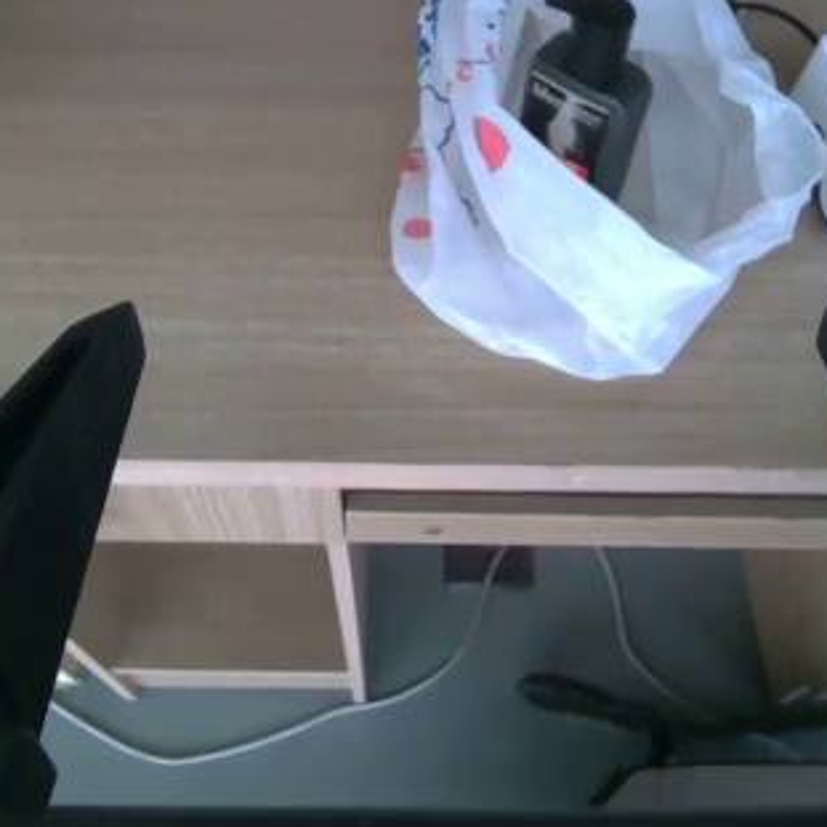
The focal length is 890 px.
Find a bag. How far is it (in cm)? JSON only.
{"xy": [575, 280], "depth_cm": 41.2}
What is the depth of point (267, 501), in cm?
49.9
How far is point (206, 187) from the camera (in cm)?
52.6
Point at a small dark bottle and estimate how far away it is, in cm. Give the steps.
Location: (589, 86)
Edges: (529, 74), (648, 105)
Apparent size = √((648 − 529)² + (105 − 74)²) = 123 px
Real size ≈ 6.2 cm
Depth = focal length × real size / apparent size = 890 × 6.2 / 123 = 44.9 cm
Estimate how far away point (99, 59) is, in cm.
59.0
